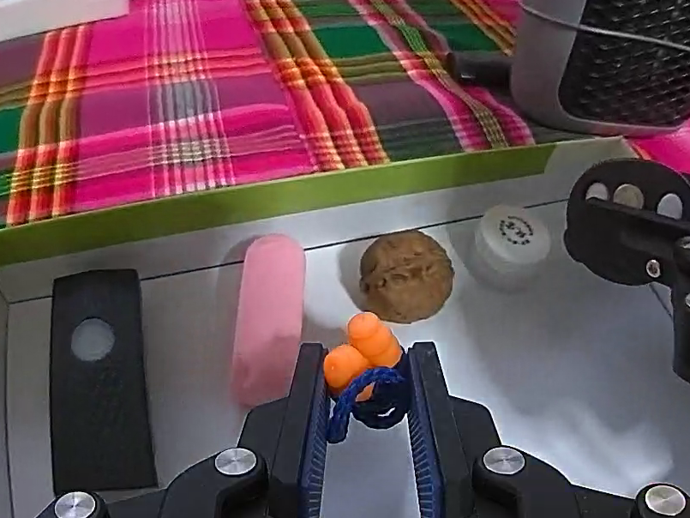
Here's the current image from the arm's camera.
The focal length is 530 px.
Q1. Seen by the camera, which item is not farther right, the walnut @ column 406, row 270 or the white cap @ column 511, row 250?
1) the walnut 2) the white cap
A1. 1)

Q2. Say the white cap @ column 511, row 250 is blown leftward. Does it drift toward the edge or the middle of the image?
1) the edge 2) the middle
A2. 2)

